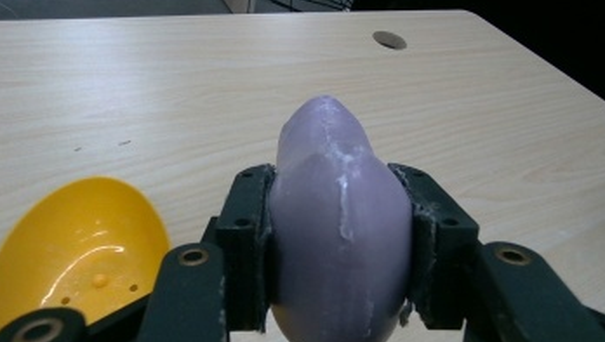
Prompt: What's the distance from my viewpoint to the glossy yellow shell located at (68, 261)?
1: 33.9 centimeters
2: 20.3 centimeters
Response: 2

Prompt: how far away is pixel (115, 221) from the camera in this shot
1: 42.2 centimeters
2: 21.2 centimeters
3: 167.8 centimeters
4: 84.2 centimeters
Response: 2

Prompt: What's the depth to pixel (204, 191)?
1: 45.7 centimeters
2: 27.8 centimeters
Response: 2

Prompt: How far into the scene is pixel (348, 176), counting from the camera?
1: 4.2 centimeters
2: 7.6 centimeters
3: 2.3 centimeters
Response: 2

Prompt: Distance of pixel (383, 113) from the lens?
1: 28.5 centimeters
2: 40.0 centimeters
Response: 2

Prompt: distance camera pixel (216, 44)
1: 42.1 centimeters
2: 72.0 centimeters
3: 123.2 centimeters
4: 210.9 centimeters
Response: 1

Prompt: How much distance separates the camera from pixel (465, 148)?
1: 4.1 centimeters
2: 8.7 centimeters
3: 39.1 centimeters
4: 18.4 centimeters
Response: 3

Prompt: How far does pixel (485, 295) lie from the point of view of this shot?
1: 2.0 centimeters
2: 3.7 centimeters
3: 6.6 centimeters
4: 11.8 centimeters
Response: 3

